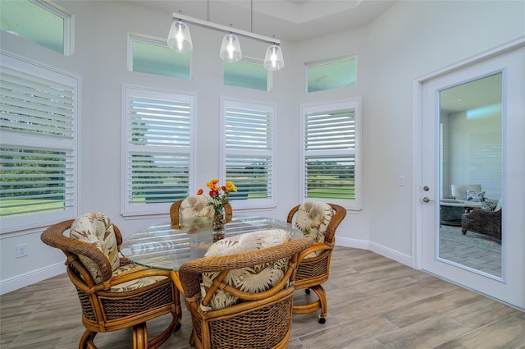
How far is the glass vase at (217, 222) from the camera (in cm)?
210.4
